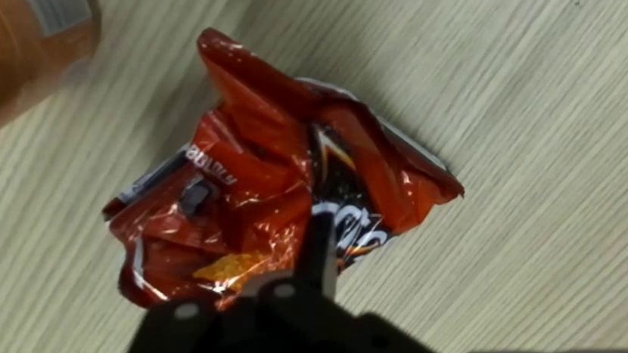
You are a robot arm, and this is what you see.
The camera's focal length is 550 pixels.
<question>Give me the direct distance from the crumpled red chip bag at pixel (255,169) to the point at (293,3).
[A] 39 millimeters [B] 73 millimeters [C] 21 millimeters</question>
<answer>[B]</answer>
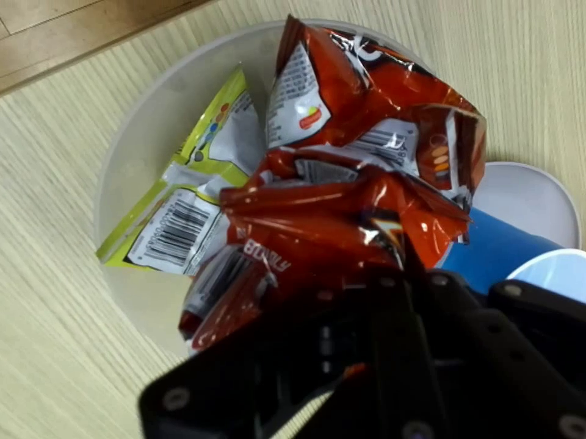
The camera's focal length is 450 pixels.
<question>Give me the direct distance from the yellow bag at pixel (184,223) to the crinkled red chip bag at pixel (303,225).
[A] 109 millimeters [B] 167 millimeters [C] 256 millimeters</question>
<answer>[A]</answer>
